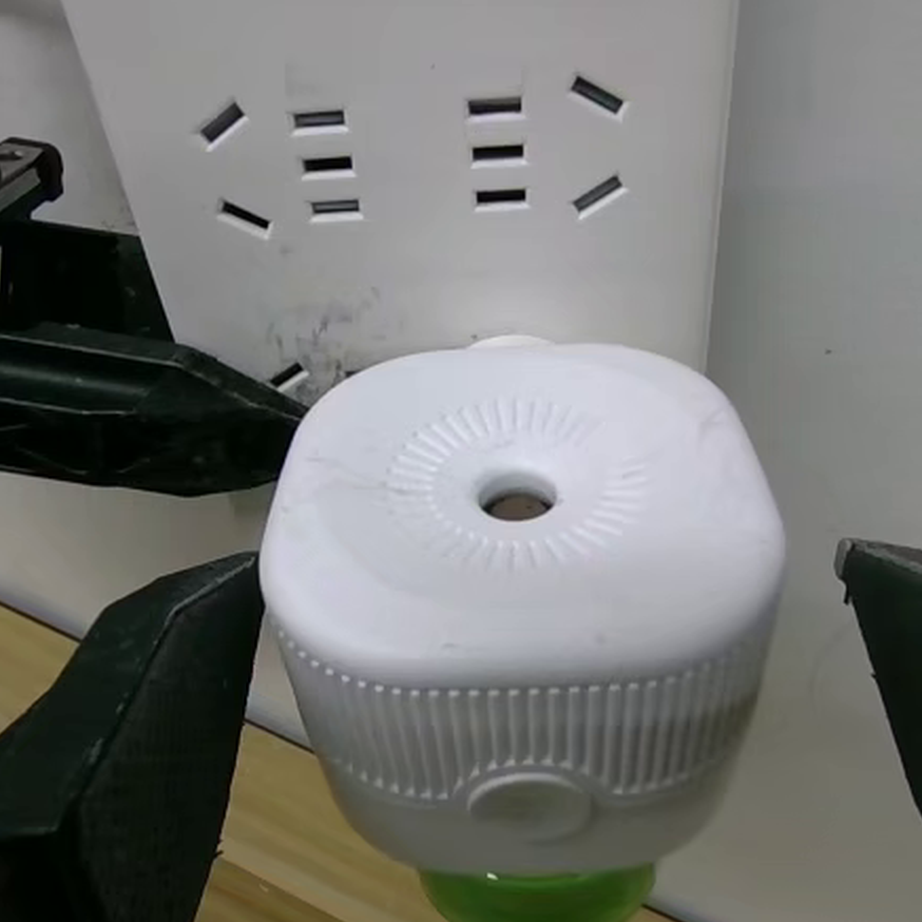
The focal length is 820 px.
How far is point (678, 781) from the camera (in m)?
0.086
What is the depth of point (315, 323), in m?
0.129
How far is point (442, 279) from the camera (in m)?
0.123
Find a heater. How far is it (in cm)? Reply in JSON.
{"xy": [526, 572], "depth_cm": 8.3}
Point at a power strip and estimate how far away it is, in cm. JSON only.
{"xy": [423, 174], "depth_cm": 11.4}
